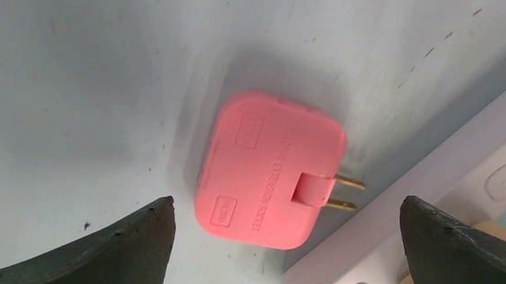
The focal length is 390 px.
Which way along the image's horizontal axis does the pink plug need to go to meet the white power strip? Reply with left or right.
Right.
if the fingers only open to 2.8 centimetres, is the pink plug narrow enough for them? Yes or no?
No.
